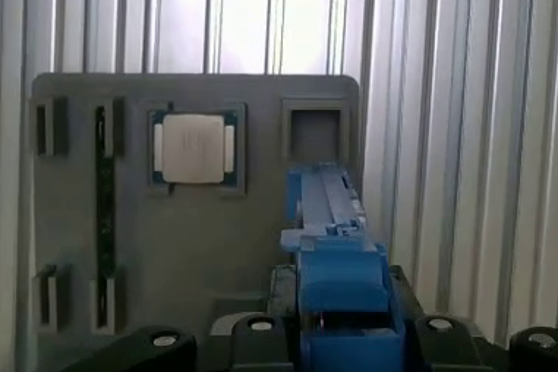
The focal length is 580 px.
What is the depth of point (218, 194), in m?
0.36
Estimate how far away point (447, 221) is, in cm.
37.0
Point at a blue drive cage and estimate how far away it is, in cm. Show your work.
Pixel: (347, 305)
Opposite edges: (300, 309), (395, 295)
Size in the image = √((395 − 300)² + (309 − 295)²) = 96 px
Physical size ≈ 2.0 cm
Distance = focal length × physical size ÷ size in the image = 580 × 2.0 ÷ 96 = 12.1 cm
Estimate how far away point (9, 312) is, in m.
0.37
